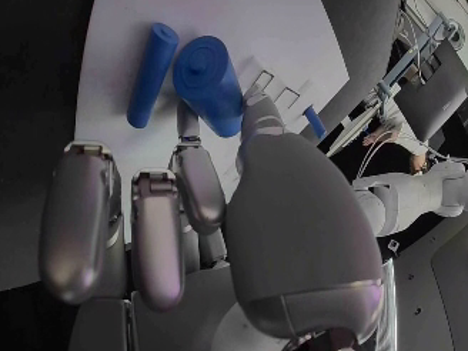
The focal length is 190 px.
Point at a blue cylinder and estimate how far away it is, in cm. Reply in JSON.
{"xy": [163, 42], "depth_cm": 8.2}
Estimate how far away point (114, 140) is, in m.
0.123
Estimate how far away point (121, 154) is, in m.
0.138
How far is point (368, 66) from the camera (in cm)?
34.1
